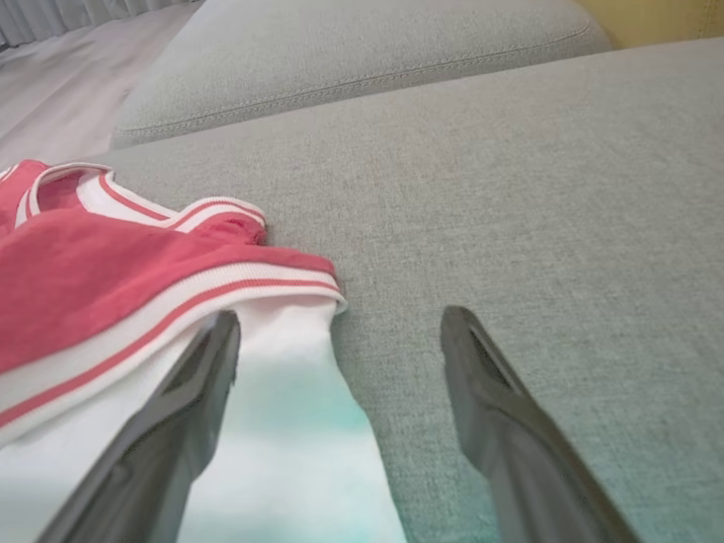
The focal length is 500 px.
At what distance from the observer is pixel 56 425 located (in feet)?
0.445

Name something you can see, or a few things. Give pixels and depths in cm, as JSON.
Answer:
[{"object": "white cloth", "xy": [282, 447], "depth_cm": 12.9}]

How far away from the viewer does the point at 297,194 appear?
0.766ft

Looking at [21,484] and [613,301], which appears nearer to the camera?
[21,484]

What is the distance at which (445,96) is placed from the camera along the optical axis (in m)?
0.318

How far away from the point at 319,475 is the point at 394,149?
0.177 metres

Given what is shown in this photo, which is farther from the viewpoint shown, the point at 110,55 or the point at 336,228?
the point at 110,55

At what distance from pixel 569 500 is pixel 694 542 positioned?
6.6 cm

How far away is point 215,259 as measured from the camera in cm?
16.0

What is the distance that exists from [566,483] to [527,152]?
0.192 metres

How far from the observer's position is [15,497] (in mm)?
126

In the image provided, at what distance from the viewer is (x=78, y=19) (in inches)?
127.23

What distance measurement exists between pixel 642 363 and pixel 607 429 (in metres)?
0.024

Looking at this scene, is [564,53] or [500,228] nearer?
[500,228]

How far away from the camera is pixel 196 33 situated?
2.247 feet

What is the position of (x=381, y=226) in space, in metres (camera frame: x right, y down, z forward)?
(0.008, -0.018, 0.203)

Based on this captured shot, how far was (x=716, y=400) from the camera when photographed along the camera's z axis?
130 mm

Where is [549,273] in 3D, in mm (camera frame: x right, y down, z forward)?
(62, 1, 171)
